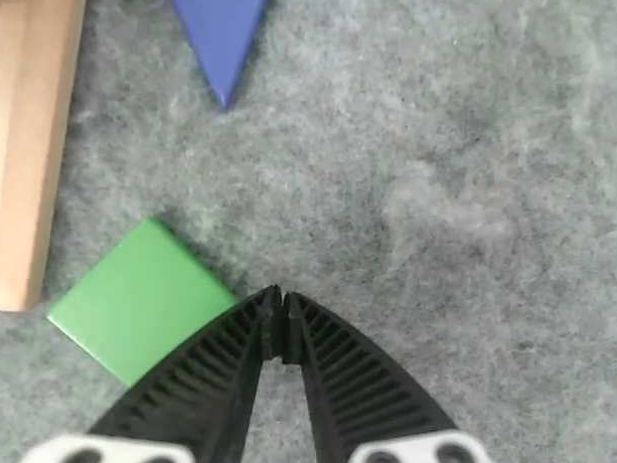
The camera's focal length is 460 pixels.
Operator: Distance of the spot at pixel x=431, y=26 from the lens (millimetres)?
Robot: 130 mm
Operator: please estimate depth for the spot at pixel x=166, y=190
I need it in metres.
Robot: 0.124 m
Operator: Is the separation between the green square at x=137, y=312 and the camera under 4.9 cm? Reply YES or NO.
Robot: NO
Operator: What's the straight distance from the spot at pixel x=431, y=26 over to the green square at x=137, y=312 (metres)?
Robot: 0.111 m
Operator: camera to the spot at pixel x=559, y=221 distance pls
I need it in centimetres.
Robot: 13.9 cm
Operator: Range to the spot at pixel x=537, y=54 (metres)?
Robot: 0.133 m
